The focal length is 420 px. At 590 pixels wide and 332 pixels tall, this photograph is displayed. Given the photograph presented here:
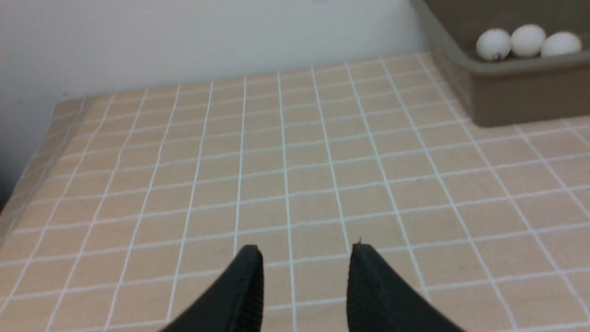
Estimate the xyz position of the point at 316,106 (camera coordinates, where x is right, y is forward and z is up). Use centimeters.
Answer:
(2.4, 51.2, 8.1)

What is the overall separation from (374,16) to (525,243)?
14.09 inches

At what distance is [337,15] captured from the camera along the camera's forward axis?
1.812ft

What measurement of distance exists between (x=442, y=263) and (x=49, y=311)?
1.020 feet

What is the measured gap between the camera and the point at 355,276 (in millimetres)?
104

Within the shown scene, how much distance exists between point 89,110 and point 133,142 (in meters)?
0.128

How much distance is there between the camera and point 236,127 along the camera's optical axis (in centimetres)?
49.9

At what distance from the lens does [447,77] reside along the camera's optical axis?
48.8cm

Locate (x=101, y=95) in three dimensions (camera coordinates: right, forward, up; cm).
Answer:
(-28.4, 60.7, 11.0)

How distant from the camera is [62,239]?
394 mm

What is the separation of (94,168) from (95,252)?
0.134m

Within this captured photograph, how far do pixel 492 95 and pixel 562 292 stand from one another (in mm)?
187

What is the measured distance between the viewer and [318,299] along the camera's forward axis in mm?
309

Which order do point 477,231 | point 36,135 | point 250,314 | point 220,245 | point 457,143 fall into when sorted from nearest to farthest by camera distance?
point 250,314, point 477,231, point 220,245, point 457,143, point 36,135

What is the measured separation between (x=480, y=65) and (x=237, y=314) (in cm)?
34.9

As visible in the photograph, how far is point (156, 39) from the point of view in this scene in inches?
22.37

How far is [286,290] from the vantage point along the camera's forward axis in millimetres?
318

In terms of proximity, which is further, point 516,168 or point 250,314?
point 516,168

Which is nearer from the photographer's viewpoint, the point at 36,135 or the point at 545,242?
the point at 545,242

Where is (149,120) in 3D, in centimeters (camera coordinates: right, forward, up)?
(-19.0, 53.8, 6.6)

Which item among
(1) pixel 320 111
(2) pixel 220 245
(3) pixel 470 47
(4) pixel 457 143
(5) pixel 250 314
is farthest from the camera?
(3) pixel 470 47

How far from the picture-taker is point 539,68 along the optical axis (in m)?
0.350
